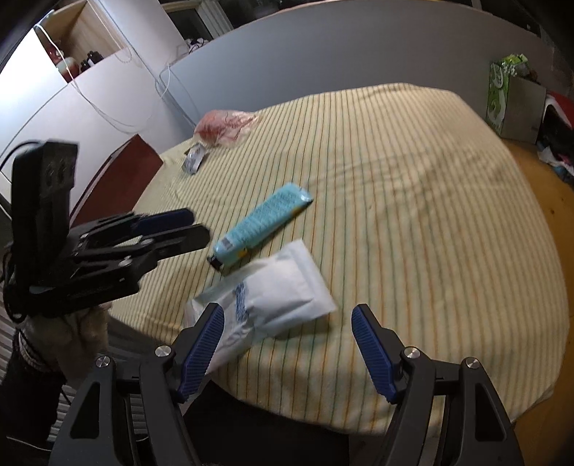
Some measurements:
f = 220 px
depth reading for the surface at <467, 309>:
11.0 cm
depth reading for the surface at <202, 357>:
7.9 cm
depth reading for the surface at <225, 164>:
31.3 cm
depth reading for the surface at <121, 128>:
51.2 cm
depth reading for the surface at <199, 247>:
15.5 cm
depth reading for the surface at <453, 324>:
11.0 cm
